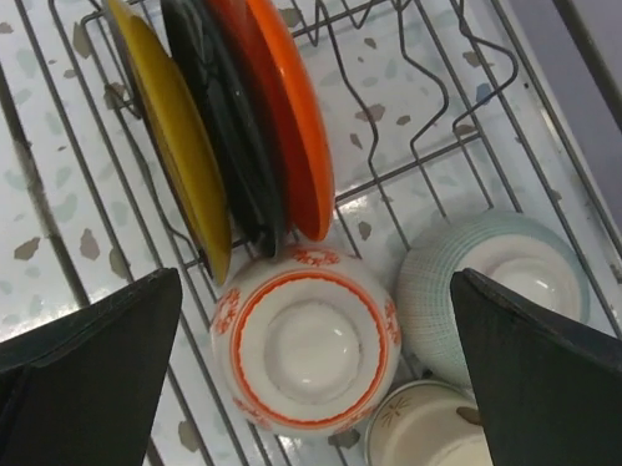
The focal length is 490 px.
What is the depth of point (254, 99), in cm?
18.7
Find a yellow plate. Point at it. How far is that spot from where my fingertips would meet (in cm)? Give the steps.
Where the fingertips would meet: pixel (313, 280), depth ~ 14.9 cm
Yellow plate: pixel (176, 123), depth ~ 18.2 cm
Forward = object depth - fingertip depth = 18.2 - 14.9 = 3.3 cm
Right of the fingertips ~ -5.1 cm
Down from the fingertips ~ -5.4 cm
Straight-line distance = sqrt(forward**2 + right**2 + down**2) = sqrt(3.3**2 + (-5.1)**2 + (-5.4)**2) = 8.1 cm
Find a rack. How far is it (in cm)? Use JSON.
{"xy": [475, 140], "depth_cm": 33.8}
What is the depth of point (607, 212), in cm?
34.4
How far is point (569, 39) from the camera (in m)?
0.350
